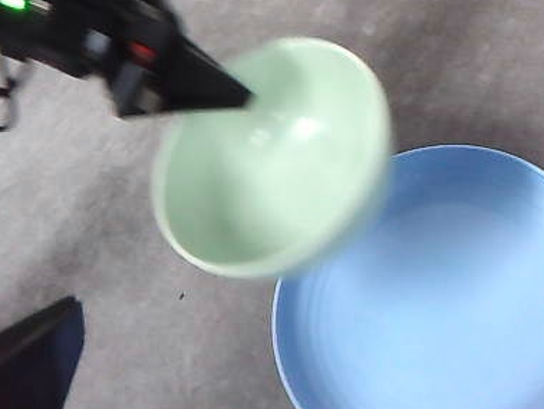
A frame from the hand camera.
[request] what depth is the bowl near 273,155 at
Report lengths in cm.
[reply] 40.6
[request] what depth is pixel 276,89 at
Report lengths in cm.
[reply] 39.3
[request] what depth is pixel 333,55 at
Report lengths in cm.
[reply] 36.0
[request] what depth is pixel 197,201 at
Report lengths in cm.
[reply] 39.0
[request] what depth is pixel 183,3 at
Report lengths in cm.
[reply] 71.0
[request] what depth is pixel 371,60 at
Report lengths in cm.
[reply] 52.7
